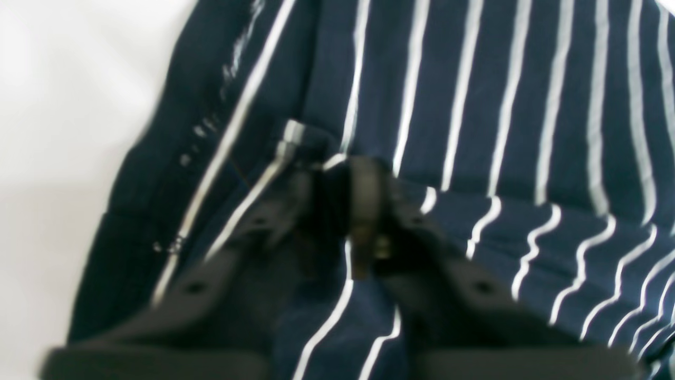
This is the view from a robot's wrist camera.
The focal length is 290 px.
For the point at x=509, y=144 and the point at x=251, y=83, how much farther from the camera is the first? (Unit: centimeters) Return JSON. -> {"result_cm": 3.7}
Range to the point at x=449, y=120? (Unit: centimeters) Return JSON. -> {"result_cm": 14.3}
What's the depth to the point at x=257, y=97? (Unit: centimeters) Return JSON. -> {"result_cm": 11.8}
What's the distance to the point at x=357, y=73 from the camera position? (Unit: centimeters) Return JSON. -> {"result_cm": 12.5}
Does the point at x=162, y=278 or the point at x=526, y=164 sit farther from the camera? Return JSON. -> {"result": "point at x=526, y=164"}
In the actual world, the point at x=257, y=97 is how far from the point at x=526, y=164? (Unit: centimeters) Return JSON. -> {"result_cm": 14.4}
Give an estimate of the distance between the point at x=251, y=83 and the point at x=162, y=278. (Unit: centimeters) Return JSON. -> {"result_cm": 8.7}
